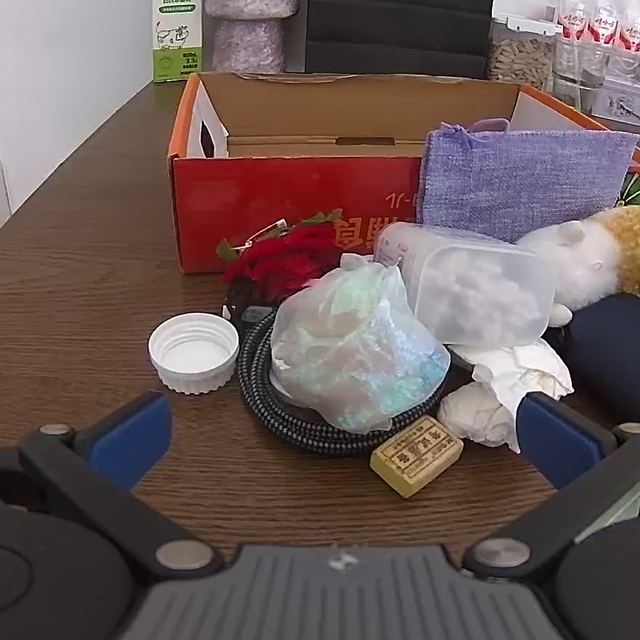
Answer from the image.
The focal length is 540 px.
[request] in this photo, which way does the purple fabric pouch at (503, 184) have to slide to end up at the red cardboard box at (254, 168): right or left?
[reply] Left.
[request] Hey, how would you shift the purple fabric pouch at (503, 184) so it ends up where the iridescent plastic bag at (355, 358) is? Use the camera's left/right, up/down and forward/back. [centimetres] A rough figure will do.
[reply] 9 cm left, 8 cm down and 11 cm back.
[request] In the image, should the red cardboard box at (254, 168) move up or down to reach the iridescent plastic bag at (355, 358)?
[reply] Down.
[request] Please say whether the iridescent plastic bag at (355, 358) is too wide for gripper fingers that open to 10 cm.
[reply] Nope.
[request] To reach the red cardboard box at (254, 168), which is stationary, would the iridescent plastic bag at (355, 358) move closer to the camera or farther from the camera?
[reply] Farther.
